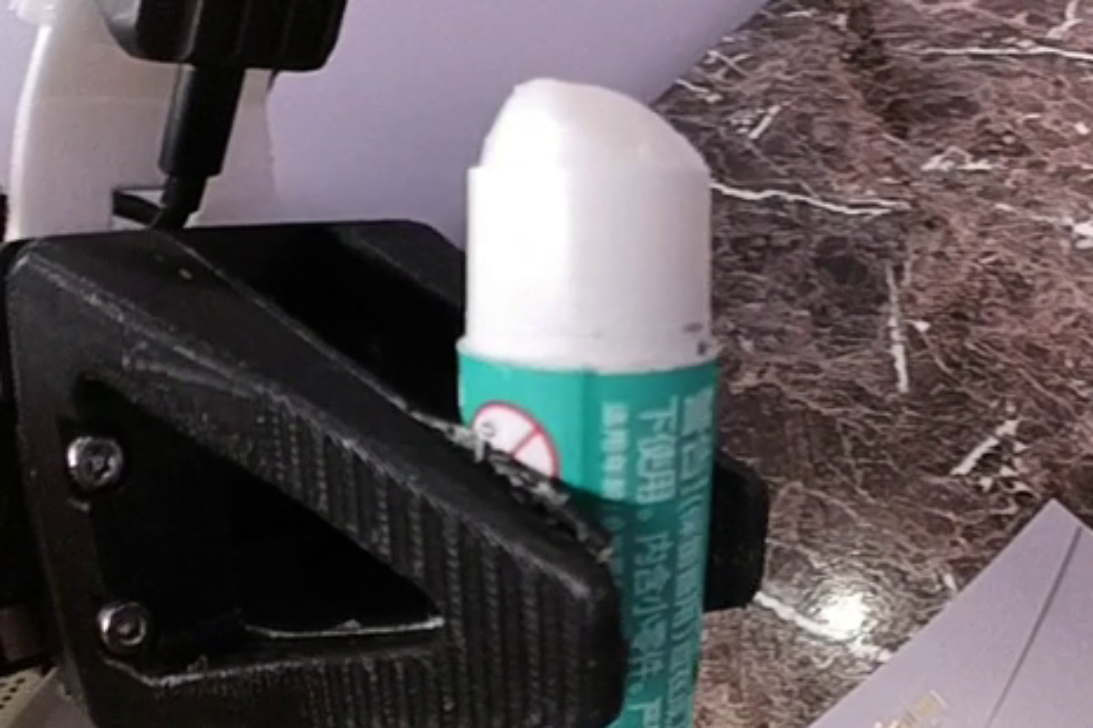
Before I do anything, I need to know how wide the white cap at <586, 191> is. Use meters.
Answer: 0.019 m
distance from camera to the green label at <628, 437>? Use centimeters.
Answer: 6.4 cm
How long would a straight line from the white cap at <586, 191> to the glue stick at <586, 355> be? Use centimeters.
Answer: 1.2 cm
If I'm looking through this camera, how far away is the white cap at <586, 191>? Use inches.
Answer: 2.3 in
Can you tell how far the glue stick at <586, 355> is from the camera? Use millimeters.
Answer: 61 mm
